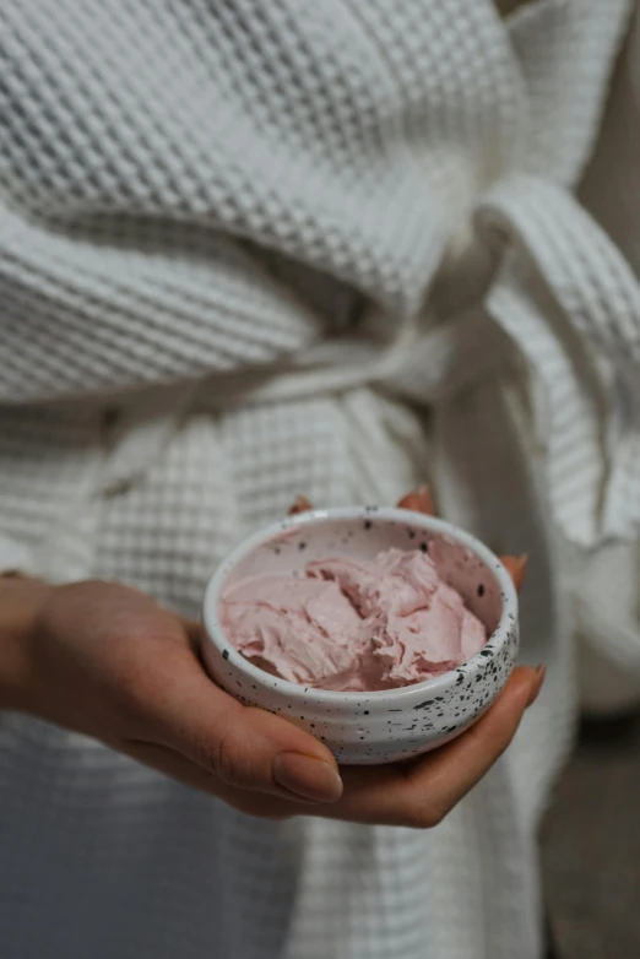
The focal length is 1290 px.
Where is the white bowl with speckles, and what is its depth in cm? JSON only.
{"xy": [384, 708], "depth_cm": 35.3}
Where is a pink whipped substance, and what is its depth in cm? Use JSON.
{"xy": [353, 623], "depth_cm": 39.5}
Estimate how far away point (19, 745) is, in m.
0.54
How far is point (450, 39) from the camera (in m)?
0.51
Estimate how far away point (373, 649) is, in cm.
38.1
